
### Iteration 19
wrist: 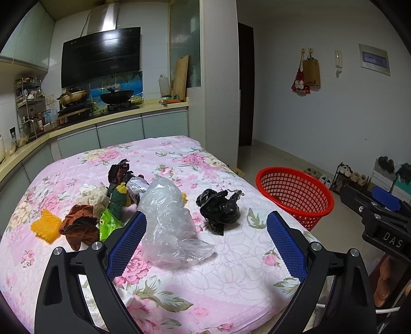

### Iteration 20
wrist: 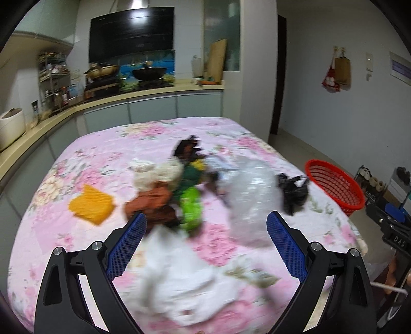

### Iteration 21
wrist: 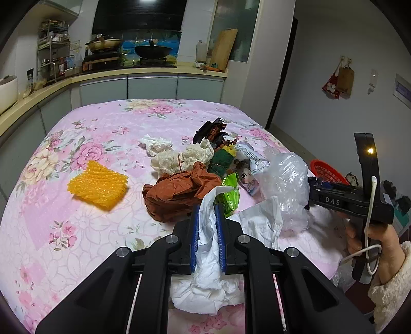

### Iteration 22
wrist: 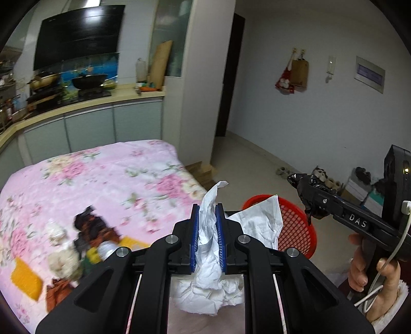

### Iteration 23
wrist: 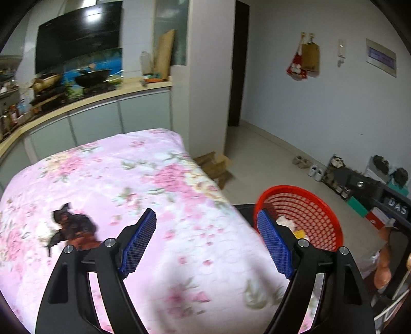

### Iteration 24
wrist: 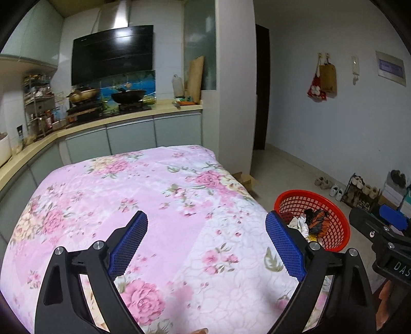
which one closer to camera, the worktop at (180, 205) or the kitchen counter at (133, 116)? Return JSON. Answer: {"estimate": "worktop"}
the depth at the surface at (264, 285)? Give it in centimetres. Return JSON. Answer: {"estimate_cm": 15.6}
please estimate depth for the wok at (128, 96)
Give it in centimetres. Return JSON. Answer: {"estimate_cm": 104.5}
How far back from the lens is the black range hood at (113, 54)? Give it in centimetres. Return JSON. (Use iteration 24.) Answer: {"estimate_cm": 98.7}
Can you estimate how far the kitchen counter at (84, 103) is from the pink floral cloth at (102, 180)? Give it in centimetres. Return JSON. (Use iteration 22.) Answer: {"estimate_cm": 79.2}
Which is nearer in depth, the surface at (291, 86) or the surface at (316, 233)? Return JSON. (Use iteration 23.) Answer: {"estimate": "surface at (316, 233)"}
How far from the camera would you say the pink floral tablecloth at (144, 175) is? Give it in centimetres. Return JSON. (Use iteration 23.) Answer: {"estimate_cm": 29.8}
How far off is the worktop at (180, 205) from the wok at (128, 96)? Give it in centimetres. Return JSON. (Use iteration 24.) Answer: {"estimate_cm": 113.4}
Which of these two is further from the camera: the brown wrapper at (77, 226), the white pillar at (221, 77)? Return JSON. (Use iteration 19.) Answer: {"estimate": "white pillar"}
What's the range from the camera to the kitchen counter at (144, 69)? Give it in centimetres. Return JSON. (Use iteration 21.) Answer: {"estimate_cm": 85.5}
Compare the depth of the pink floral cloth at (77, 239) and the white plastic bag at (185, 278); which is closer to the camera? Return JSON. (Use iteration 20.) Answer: {"estimate": "white plastic bag"}
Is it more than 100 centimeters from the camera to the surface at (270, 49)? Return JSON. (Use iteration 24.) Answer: {"estimate": true}
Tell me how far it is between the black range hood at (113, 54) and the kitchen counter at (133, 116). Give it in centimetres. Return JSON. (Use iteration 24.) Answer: {"estimate_cm": 78.2}
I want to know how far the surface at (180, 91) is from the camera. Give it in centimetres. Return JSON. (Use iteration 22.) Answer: {"estimate_cm": 88.0}
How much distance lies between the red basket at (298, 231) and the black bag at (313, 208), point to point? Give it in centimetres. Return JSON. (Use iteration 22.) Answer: {"estimate_cm": 25.6}
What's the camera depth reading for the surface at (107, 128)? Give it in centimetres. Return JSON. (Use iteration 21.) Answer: {"estimate_cm": 31.3}
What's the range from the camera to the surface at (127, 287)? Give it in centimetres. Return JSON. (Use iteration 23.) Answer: {"estimate_cm": 13.6}
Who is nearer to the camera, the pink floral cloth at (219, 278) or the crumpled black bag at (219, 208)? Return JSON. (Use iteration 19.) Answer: {"estimate": "pink floral cloth"}
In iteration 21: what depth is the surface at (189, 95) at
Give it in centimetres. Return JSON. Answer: {"estimate_cm": 110.5}
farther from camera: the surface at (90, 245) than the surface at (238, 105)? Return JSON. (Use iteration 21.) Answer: {"estimate": false}
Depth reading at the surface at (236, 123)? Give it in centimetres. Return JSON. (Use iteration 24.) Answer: {"estimate_cm": 106.1}
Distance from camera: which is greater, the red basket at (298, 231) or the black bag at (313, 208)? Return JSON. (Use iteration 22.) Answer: {"estimate": "red basket"}
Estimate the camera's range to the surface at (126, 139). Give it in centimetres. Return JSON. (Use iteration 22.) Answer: {"estimate_cm": 106.0}
